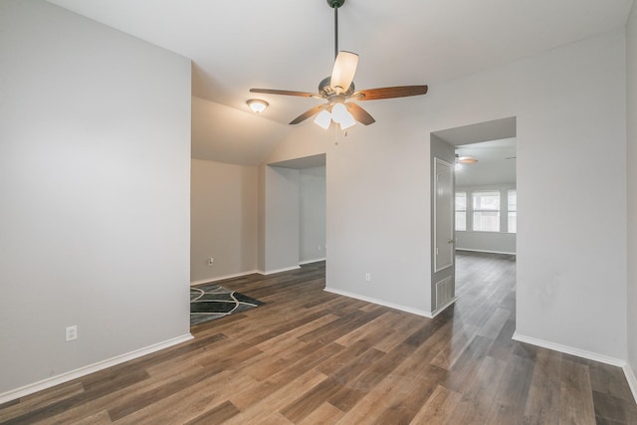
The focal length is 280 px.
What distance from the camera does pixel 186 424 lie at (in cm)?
176

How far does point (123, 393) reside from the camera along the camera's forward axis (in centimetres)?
206

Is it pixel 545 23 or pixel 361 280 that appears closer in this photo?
pixel 545 23

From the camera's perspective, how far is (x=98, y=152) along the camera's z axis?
2375 millimetres

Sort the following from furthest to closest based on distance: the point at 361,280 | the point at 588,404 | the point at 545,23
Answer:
the point at 361,280 > the point at 545,23 > the point at 588,404

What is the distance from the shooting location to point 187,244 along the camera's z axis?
9.59ft

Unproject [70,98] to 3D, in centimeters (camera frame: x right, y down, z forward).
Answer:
(-203, -94, 226)

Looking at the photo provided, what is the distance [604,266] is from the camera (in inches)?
97.7

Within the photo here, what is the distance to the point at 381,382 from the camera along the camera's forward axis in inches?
86.9

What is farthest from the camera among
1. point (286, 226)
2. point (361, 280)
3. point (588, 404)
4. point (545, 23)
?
point (286, 226)

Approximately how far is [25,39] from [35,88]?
351mm

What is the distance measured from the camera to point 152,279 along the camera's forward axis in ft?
8.78

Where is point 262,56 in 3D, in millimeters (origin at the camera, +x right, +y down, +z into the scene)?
(-589, -1638, 2895)

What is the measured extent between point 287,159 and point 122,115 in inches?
121

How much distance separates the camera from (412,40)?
2.57 m

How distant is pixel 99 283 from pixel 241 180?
370 centimetres

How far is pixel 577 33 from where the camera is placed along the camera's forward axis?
2449mm

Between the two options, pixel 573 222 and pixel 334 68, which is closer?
pixel 334 68

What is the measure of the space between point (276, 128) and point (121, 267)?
3.42m

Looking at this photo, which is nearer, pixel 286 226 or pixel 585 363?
pixel 585 363

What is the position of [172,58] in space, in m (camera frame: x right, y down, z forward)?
(-1.49, -1.57, 2.82)

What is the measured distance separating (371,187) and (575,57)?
245cm

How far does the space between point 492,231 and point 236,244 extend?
8063mm
